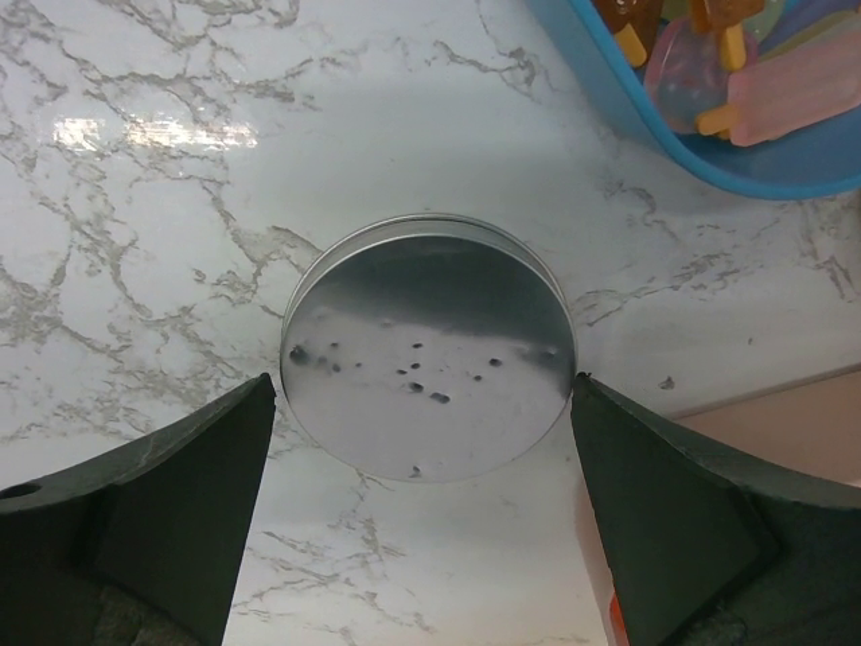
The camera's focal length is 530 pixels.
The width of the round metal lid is 0.078 m.
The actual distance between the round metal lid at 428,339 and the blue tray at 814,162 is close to 0.091 m.
